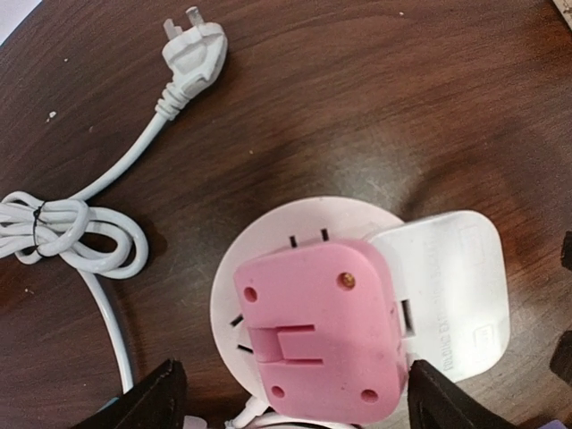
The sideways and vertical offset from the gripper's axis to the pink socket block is 0.6 cm to the right and 2.7 cm up.
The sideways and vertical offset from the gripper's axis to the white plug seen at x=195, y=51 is 5.2 cm to the left and 11.3 cm up.
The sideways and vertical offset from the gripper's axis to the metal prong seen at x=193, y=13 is 5.6 cm to the left and 13.7 cm up.
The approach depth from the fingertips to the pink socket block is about 1.0 cm.
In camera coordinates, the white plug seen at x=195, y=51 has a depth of 12.9 cm.
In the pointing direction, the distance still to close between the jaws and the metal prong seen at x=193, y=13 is 10.1 cm.
